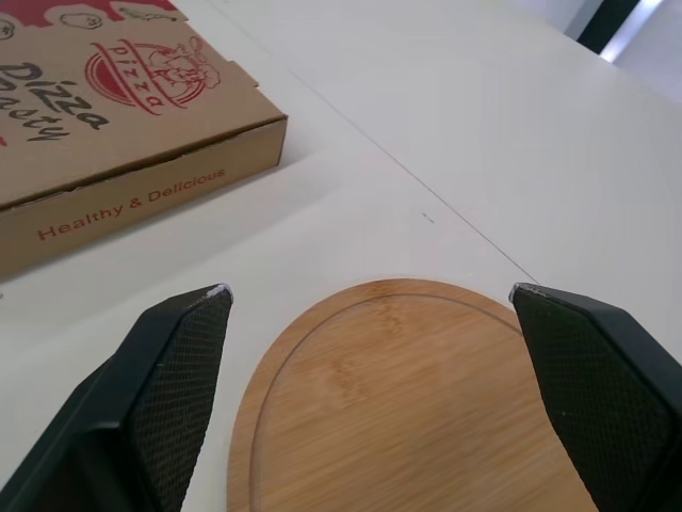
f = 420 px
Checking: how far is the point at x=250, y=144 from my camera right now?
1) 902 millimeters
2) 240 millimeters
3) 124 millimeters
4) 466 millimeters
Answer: 2
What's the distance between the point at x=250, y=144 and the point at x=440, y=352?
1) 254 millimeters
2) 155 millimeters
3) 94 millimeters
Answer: 2
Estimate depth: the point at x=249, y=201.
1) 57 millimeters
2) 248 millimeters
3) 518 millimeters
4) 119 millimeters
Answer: 2
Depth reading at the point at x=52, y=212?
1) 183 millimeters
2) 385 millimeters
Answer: 1
